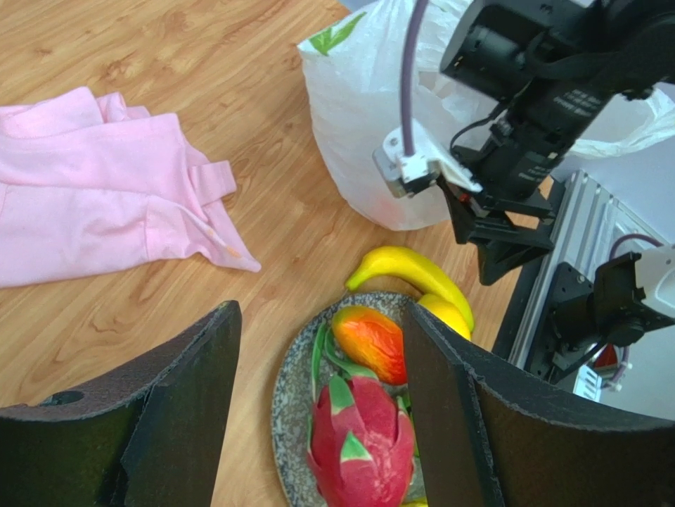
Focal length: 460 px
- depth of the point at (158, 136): 46.6 centimetres
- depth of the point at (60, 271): 39.5 centimetres
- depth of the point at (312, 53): 39.9 centimetres
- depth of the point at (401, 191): 34.4 centimetres
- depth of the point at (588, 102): 31.0 centimetres
